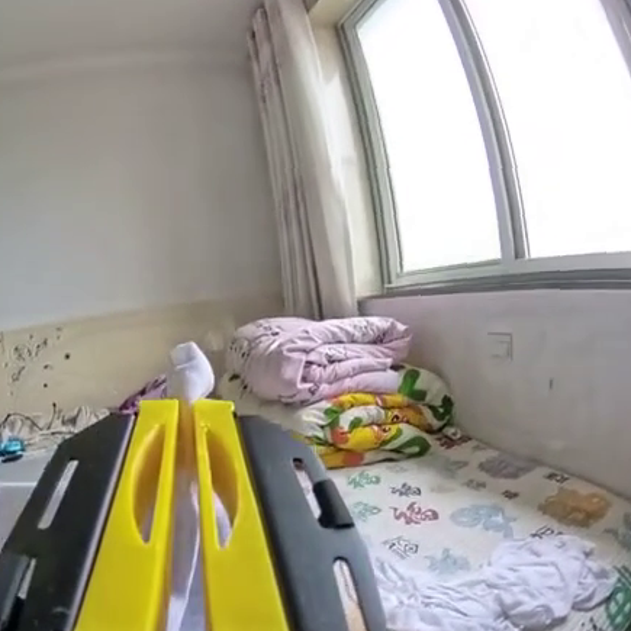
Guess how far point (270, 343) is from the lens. 1526 millimeters
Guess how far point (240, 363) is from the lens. 1717 millimeters
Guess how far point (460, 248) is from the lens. 1819 millimeters
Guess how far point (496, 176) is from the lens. 1483 millimeters
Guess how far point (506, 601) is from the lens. 555 millimeters
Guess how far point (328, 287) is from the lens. 2115 millimeters
